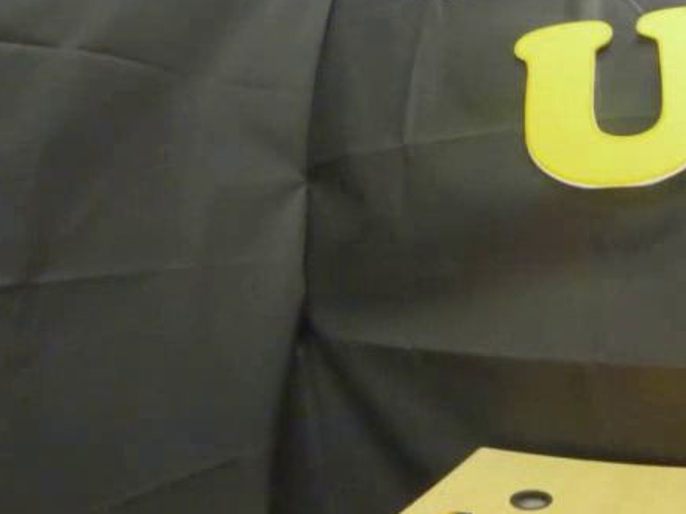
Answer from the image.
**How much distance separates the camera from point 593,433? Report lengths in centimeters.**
Depth: 64.9 centimeters.

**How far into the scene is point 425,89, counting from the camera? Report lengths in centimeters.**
Estimated at 90.9 centimeters.

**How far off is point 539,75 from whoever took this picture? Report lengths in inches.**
29.1 inches from the camera.

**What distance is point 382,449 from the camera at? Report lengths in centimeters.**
Maybe 94.0 centimeters.

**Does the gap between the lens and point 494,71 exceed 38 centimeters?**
yes

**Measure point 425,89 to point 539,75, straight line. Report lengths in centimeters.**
23.5 centimeters

